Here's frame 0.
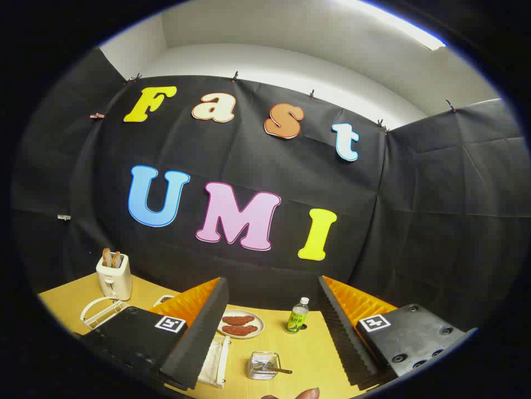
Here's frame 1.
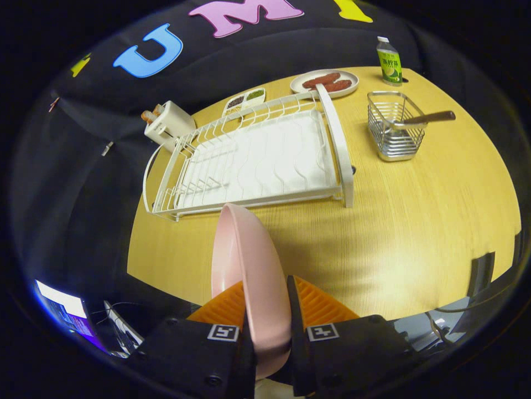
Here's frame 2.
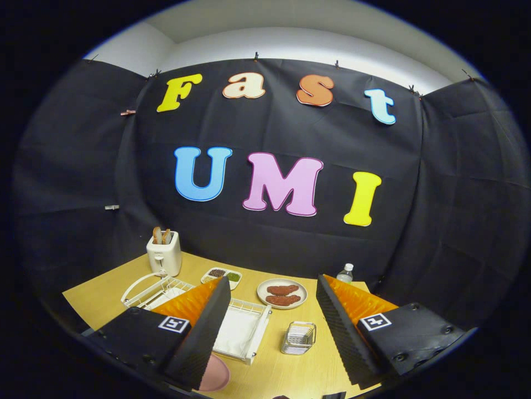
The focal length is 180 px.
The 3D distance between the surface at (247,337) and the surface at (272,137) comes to 35.3 inches.
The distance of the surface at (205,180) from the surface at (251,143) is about 12.2 inches.
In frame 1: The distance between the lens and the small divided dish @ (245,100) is 20.9 inches.
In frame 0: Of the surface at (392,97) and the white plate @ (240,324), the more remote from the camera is the surface at (392,97).
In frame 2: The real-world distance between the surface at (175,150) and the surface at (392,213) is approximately 47.9 inches.
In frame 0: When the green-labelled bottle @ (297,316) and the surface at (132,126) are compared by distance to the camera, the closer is the green-labelled bottle @ (297,316).
